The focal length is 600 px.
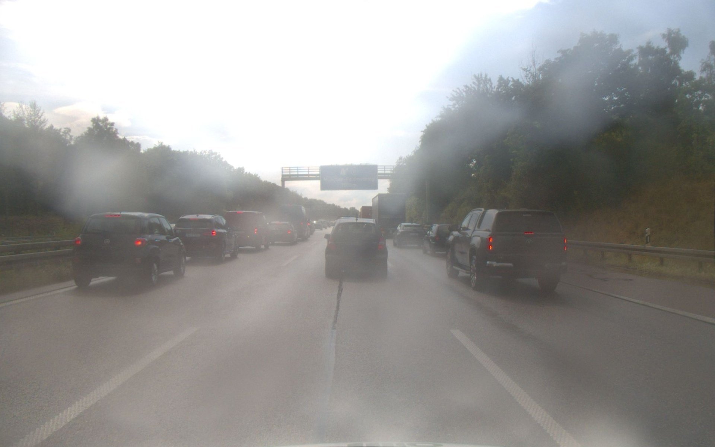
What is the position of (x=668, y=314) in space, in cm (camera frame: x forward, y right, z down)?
(999, 507, 151)

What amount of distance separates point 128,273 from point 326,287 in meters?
4.33

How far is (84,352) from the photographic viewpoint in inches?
269

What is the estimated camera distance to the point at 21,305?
10.6 m

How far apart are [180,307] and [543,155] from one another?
33.5 m

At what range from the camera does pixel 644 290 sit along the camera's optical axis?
1376 cm

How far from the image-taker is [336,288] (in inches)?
537

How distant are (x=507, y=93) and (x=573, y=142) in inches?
751

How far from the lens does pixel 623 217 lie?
33.0 meters

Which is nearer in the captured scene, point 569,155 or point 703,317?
point 703,317

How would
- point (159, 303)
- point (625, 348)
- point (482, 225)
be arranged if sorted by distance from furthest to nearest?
1. point (482, 225)
2. point (159, 303)
3. point (625, 348)

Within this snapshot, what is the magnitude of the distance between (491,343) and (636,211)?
28224 mm

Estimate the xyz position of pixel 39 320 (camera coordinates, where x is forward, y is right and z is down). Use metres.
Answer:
(8.93, -4.81, 1.43)

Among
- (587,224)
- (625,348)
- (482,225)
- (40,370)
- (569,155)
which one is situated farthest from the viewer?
(569,155)

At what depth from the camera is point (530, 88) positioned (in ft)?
138

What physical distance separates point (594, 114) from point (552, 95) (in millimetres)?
2972

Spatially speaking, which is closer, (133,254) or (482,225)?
(133,254)

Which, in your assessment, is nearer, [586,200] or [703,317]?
[703,317]

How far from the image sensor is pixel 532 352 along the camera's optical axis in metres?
7.16

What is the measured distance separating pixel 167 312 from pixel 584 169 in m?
35.8

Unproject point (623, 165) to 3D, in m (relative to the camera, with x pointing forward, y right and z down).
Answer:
(34.49, 14.90, -2.94)

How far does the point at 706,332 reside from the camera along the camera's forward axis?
8.38 metres

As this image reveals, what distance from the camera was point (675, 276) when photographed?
57.1 feet
